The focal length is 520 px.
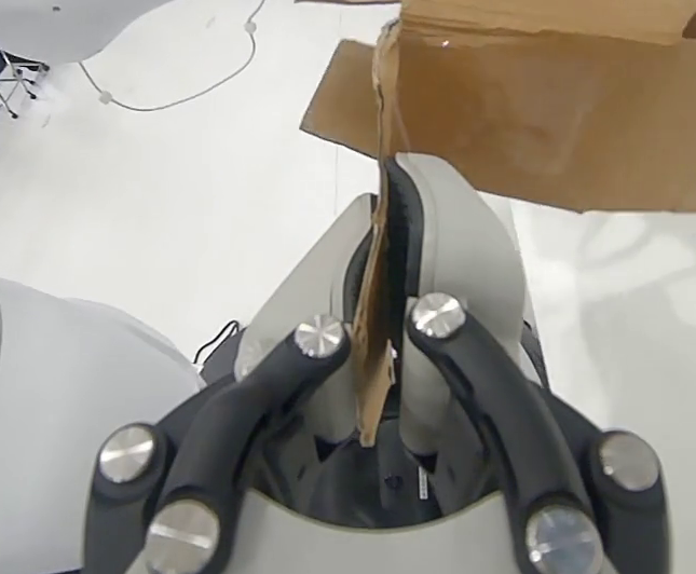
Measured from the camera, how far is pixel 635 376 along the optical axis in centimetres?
29.4

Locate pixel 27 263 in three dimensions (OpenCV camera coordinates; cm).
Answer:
(-165.6, -11.4, 273.8)

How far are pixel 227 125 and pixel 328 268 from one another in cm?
216.3

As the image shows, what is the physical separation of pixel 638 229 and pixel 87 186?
2862 mm

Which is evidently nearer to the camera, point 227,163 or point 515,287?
point 515,287

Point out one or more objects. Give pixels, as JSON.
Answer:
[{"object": "brown corrugated cardboard carton", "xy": [577, 78]}]

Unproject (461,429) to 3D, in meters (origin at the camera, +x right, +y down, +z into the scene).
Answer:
(0.018, 0.021, 0.081)

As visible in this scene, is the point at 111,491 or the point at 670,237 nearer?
the point at 111,491

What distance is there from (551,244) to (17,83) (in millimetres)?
4882

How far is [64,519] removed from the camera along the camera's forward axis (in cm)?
35.2

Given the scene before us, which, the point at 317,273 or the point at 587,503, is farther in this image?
the point at 317,273

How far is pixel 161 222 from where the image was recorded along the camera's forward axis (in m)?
2.132

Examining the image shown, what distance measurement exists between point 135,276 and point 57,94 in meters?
2.408

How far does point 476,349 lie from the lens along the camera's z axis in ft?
0.262

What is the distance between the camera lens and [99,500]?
0.240 feet

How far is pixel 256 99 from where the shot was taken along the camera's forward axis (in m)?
2.046

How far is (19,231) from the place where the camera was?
2963 millimetres

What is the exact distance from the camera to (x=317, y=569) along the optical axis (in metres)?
0.062
